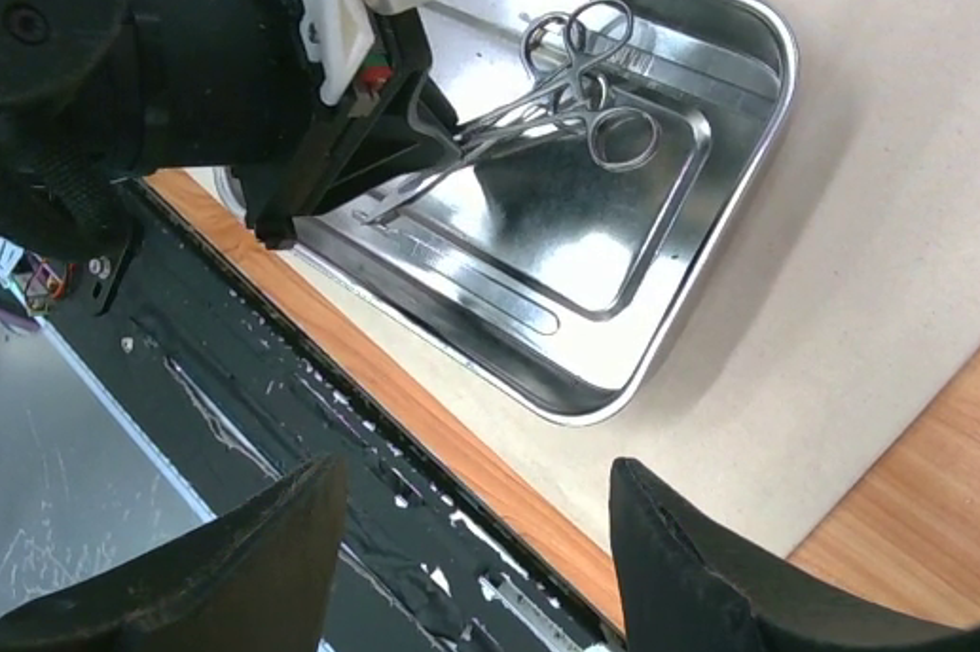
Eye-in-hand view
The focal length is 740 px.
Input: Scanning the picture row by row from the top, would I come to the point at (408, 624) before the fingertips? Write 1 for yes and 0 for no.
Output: 0
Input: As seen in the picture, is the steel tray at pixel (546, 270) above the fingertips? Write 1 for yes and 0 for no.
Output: 1
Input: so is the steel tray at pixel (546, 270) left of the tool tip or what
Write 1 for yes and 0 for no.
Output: 0
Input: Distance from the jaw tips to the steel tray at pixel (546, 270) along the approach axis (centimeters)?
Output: About 16.5 centimeters
